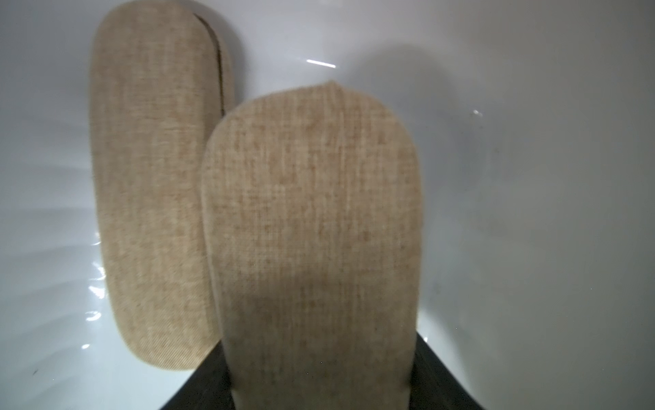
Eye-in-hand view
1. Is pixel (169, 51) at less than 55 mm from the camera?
nope
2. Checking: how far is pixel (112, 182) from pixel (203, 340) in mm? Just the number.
78
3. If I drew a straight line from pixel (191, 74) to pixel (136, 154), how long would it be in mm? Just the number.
40
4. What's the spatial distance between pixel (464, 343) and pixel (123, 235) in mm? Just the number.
179
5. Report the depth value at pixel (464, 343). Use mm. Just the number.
124
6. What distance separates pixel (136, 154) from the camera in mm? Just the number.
98
